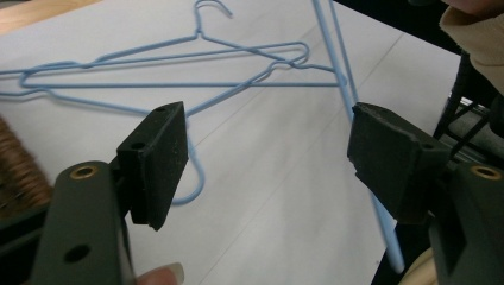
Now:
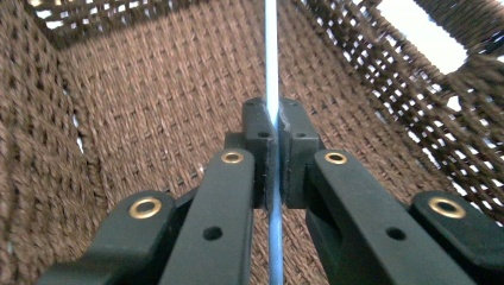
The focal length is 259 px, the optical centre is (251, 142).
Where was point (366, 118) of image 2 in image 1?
hidden
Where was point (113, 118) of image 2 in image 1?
out of view
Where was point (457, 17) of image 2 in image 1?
out of view
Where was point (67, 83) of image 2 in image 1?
out of view
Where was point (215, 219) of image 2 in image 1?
on the gripper
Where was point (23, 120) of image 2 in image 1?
out of view
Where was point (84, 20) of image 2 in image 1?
out of view
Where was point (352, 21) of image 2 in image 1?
out of view
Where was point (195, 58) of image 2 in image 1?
out of view
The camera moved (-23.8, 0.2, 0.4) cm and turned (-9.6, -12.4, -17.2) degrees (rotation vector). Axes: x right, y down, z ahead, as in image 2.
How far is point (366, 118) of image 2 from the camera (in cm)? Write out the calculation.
Match in image 1: hidden, so can't triangulate
Estimated depth ~ 23.6 cm
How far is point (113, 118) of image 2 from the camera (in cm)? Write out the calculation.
Match in image 1: out of view, so can't triangulate
Estimated depth ~ 21.3 cm
